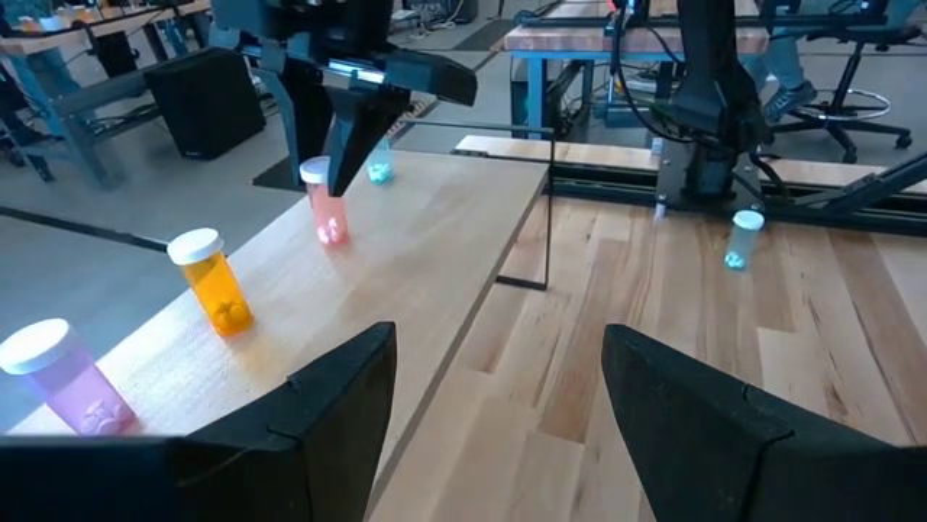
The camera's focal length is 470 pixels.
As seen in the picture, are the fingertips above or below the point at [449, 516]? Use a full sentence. The fingertips appear above the point at [449, 516] in the picture.
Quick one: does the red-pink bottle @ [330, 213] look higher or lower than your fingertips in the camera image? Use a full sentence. The red-pink bottle @ [330, 213] is higher in the camera image.
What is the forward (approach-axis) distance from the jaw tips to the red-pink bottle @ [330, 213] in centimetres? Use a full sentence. Looking down the gripper's axis, the fingertips are behind the red-pink bottle @ [330, 213] by 23 cm.
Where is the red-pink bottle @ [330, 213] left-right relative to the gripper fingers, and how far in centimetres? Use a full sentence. With respect to the gripper tips, the lateral displacement of the red-pink bottle @ [330, 213] is 11 cm to the left.
